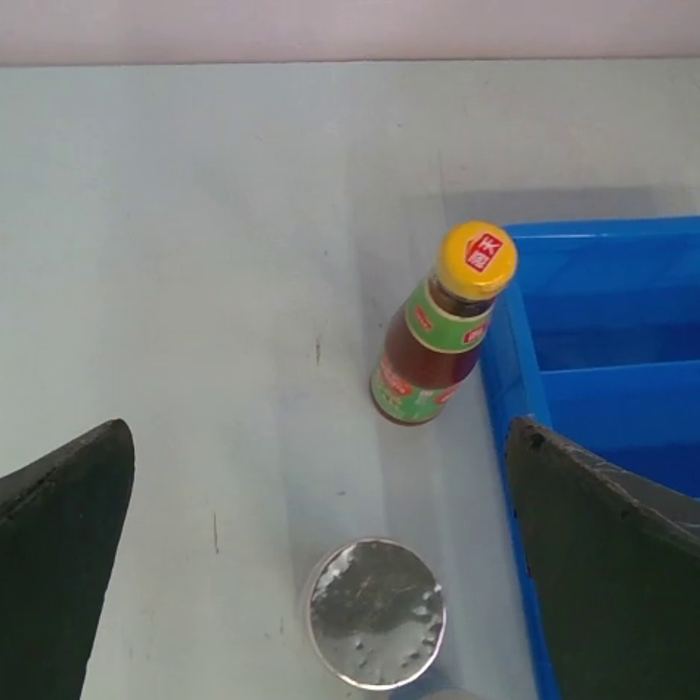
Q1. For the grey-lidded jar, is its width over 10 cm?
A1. No

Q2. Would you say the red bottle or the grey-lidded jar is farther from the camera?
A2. red bottle

